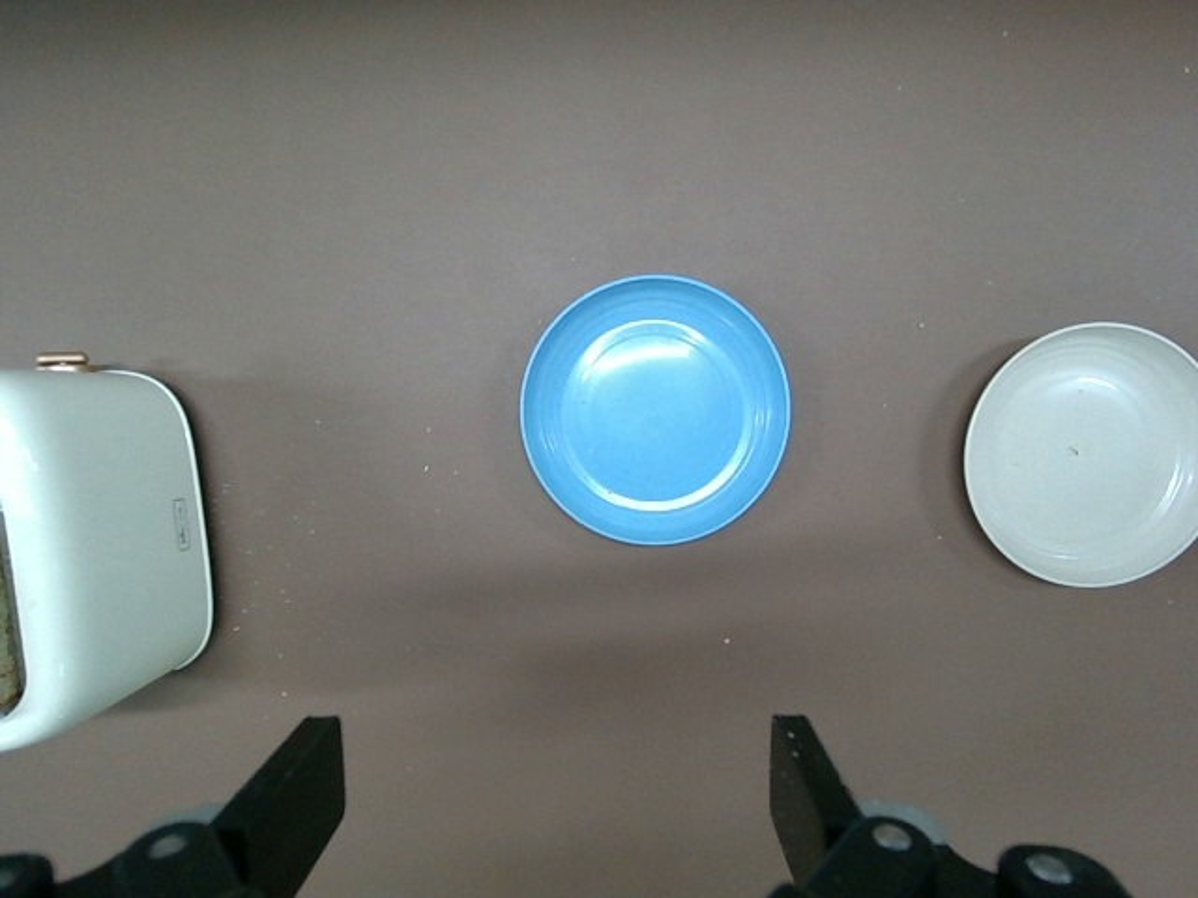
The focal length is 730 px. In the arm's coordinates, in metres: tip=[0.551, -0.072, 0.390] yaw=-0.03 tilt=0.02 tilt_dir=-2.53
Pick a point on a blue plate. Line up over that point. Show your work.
Blue plate: at (656, 397)
Spot straight below the gripper: (600, 488)
Offset right in the picture ≈ 0.043 m
Offset up in the picture ≈ 0.067 m
Picture right, in the arm's axes = (cos(yaw), sin(yaw)) = (cos(-0.03), sin(-0.03)) = (1.000, -0.030)
Picture up, in the arm's axes = (-sin(yaw), cos(yaw)) = (0.030, 1.000)
Move = offset right × picture right + offset up × picture up = 0.043 × (1.000, -0.030) + 0.067 × (0.030, 1.000) = (0.045, 0.066) m
Goal = tip + move = (0.551, -0.072) + (0.045, 0.066) = (0.596, -0.006) m
Length of the move = √(0.045² + 0.066²) = 0.080 m
Lined up to begin with (within 0.02 m)? 0.080 ≥ 0.02, so no
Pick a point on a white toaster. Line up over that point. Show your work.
White toaster: at (105, 575)
Spot straight below the gripper: (600, 488)
Offset right in the picture ≈ -0.300 m
Offset up in the picture ≈ -0.032 m
Picture right, in the arm's axes = (cos(yaw), sin(yaw)) = (cos(-0.03), sin(-0.03)) = (1.000, -0.030)
Picture up, in the arm's axes = (-sin(yaw), cos(yaw)) = (0.030, 1.000)
Move = offset right × picture right + offset up × picture up = -0.300 × (1.000, -0.030) + (-0.032) × (0.030, 1.000) = (-0.301, -0.023) m
Goal = tip + move = (0.551, -0.072) + (-0.301, -0.023) = (0.250, -0.095) m
Length of the move = √((-0.301)² + (-0.023)²) = 0.302 m
Lined up to begin with (within 0.02 m)? 0.302 ≥ 0.02, so no
